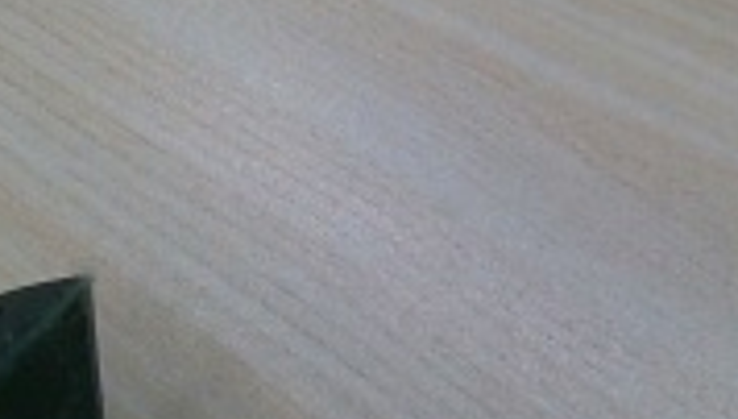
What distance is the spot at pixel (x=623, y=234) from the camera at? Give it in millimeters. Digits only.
110
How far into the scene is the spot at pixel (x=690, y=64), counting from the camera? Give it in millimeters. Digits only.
123
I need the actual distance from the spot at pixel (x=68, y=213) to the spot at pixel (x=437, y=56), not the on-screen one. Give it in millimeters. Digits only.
53
